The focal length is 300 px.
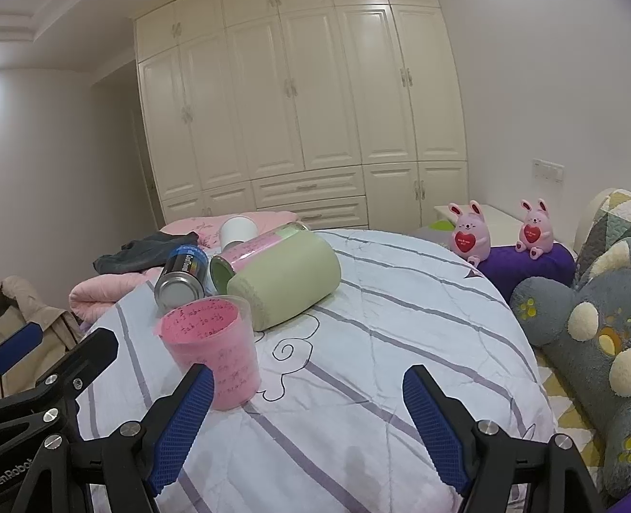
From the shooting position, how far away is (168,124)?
6.364 feet

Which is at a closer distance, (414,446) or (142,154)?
(414,446)

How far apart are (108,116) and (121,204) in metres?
1.127

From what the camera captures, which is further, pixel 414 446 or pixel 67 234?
pixel 67 234

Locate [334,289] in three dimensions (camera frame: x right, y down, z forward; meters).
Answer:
(0.021, 0.036, 0.326)

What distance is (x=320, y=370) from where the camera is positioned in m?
0.220

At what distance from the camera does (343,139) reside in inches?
76.53

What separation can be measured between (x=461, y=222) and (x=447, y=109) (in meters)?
1.595

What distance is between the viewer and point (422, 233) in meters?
1.370

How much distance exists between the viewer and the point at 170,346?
0.169m

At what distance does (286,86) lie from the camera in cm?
182.5

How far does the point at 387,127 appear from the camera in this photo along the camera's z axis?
6.198 feet

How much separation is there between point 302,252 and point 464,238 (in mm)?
535

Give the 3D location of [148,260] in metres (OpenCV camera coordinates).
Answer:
(-0.643, -0.001, 1.021)

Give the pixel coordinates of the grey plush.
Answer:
(610,347)

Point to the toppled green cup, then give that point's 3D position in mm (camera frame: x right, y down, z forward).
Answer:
(286,282), at (-27, 25, 280)

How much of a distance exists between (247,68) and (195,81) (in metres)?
0.412

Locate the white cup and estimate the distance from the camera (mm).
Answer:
[238, 233], 455 mm

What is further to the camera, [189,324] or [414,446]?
[189,324]

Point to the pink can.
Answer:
(255, 250)

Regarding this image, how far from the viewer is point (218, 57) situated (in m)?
1.749
